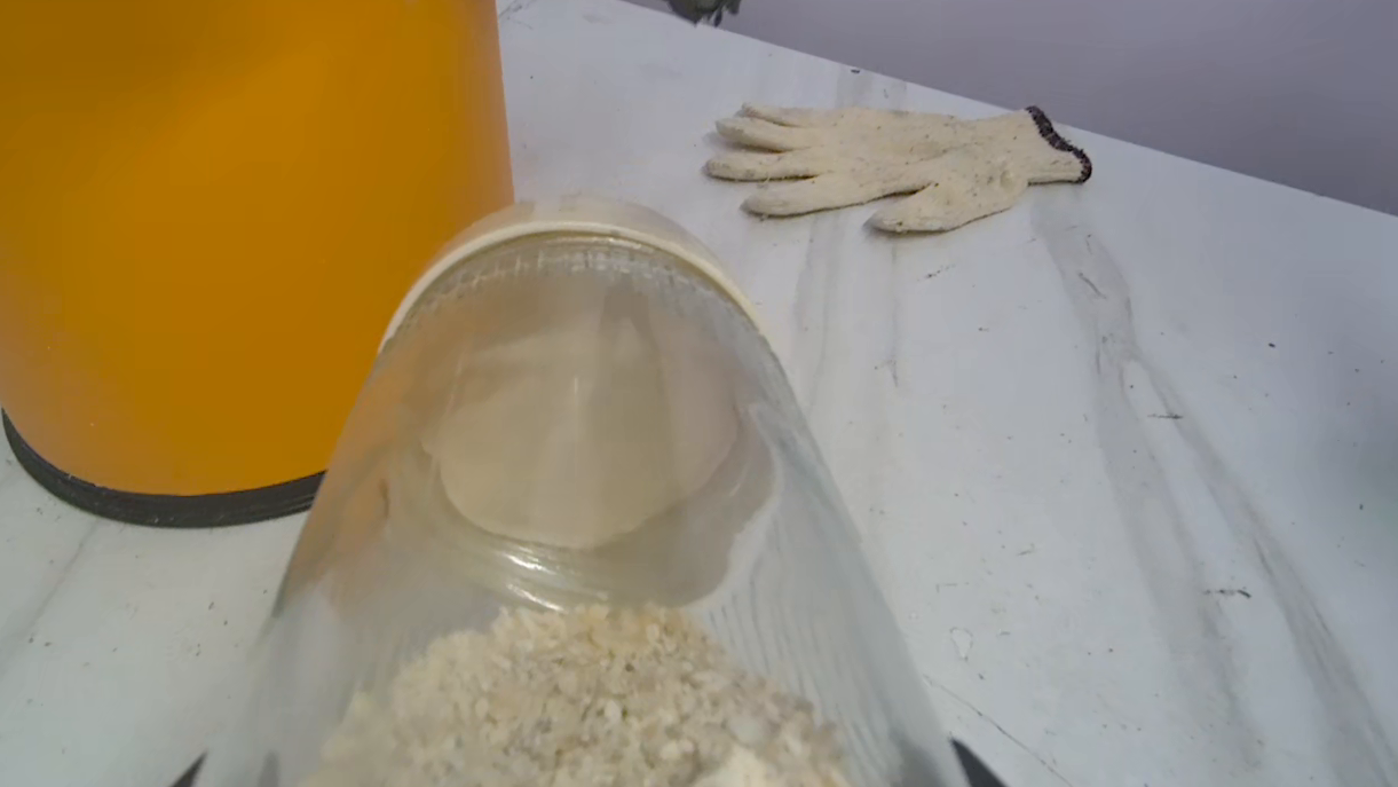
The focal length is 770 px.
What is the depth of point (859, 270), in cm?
39.7
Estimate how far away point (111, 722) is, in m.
0.230
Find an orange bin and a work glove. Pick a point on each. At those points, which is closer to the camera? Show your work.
Orange bin: at (179, 173), depth ≈ 20.7 cm
Work glove: at (894, 162), depth ≈ 46.6 cm
Depths: 20.7 < 46.6
Closer: orange bin
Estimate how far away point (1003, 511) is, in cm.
28.3
